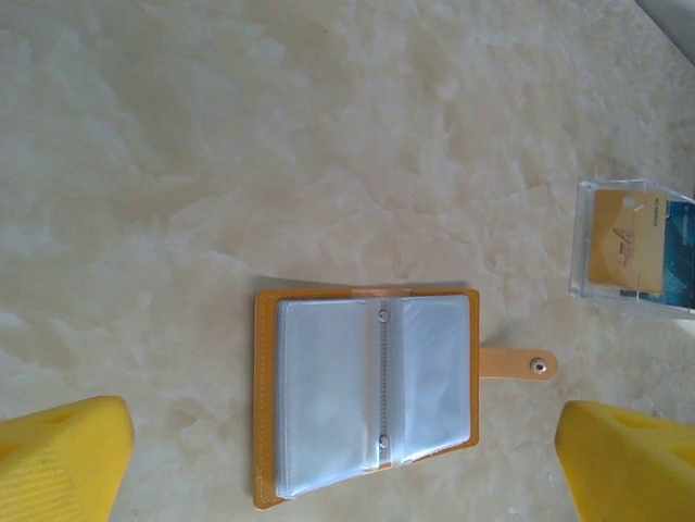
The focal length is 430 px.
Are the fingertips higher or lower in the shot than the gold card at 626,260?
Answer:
Lower.
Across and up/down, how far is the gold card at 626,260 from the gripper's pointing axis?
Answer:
Right by 0.240 metres; down by 0.082 metres.
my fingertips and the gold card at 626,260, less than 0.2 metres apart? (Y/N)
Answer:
N.
